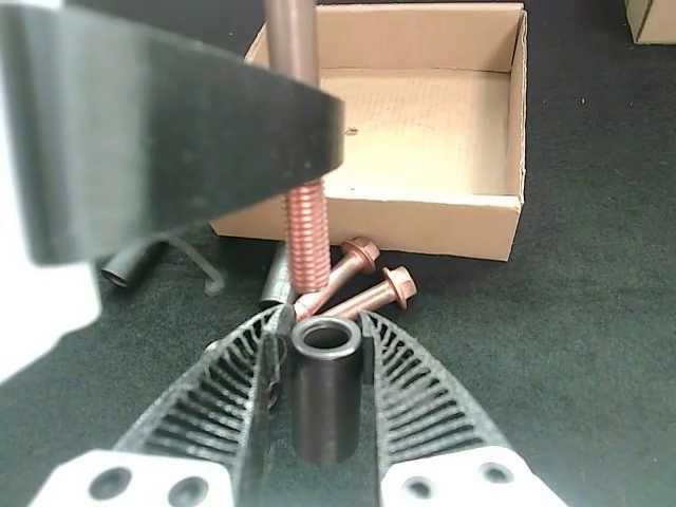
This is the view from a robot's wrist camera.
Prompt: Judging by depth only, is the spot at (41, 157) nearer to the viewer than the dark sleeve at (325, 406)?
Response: Yes.

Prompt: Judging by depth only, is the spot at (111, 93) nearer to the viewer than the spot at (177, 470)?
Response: Yes.

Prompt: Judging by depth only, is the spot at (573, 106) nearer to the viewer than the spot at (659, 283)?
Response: No.

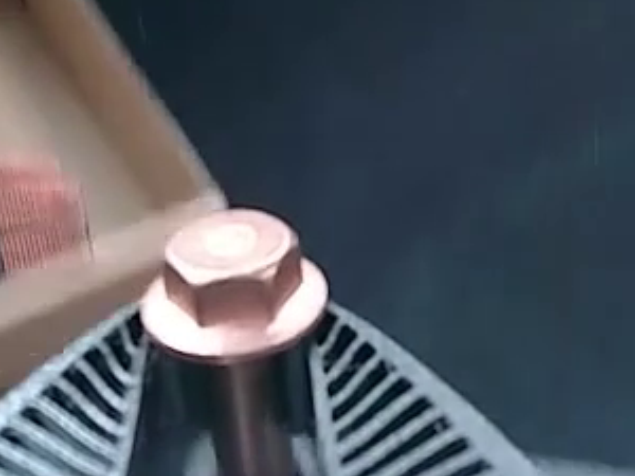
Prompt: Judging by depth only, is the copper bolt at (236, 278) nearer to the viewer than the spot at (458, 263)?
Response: Yes.

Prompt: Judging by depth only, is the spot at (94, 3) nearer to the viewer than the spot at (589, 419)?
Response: No.

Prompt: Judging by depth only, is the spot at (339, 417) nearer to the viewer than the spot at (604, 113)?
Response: Yes.

